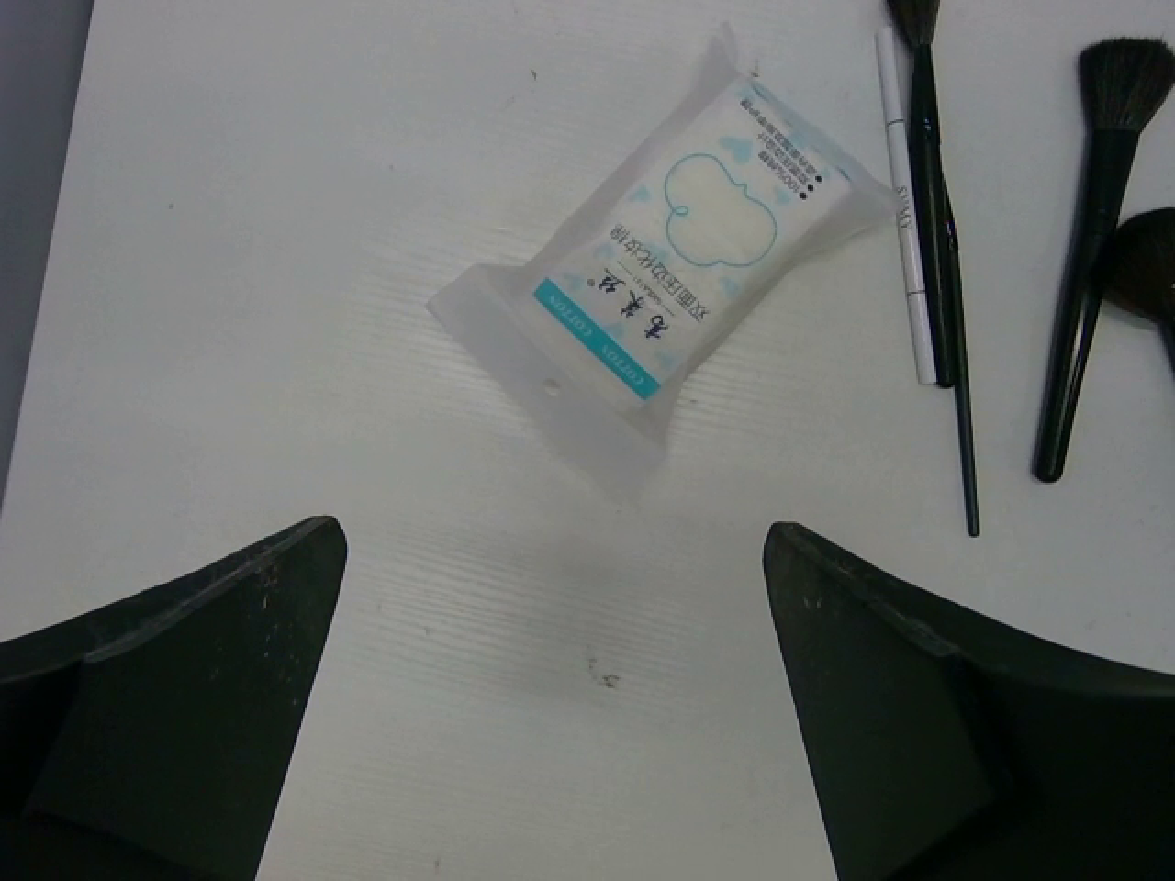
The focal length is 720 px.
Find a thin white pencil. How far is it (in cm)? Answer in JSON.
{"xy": [887, 46], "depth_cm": 30.3}
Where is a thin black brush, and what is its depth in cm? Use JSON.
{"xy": [1128, 74], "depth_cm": 29.5}
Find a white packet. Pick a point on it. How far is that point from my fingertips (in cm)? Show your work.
Where the fingertips would meet: pixel (552, 534), depth ≈ 14.9 cm
White packet: pixel (593, 331), depth ≈ 27.9 cm
Forward = object depth - fingertip depth = 27.9 - 14.9 = 13.0 cm
Right of the fingertips ≈ 1.1 cm
Down from the fingertips ≈ -6.4 cm
Straight-line distance = √(forward² + right² + down²) = √(13.0² + 1.1² + (-6.4)²) = 14.5 cm
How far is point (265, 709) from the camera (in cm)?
11.4
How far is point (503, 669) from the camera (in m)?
0.32
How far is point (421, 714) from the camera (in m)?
0.32
